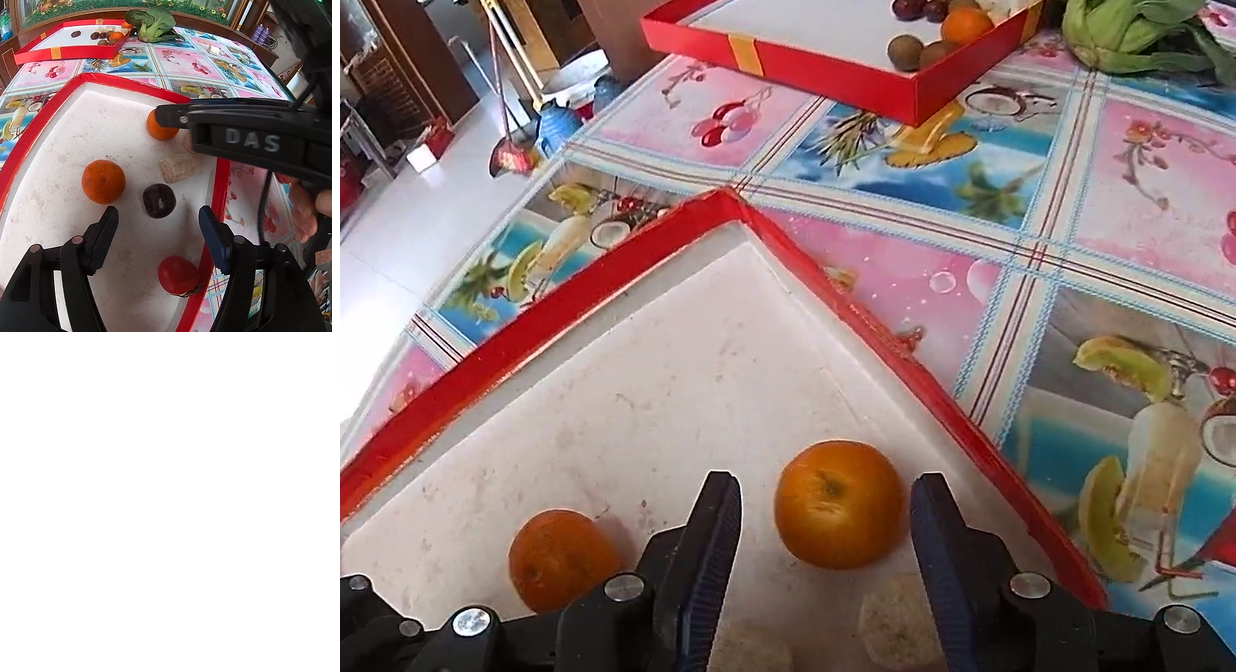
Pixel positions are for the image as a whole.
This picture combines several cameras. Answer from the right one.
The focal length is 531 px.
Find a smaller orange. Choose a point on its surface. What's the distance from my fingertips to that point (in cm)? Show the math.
Where the fingertips would meet: at (825, 496), depth ≈ 12.9 cm
Smaller orange: at (840, 503), depth ≈ 12.8 cm
Forward = object depth − fingertip depth = 12.8 − 12.9 = -0.1 cm
Right of the fingertips ≈ 0.4 cm
Down from the fingertips ≈ 0.1 cm
Distance = √(forward² + right² + down²) = √((-0.1)² + 0.4² + 0.1²) = 0.4 cm
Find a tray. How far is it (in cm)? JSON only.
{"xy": [602, 309], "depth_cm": 20.9}
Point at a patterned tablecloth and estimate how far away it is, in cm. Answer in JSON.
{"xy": [1196, 206], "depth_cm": 19.0}
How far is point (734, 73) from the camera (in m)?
0.322
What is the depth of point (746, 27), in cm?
35.0
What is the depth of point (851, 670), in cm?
12.8
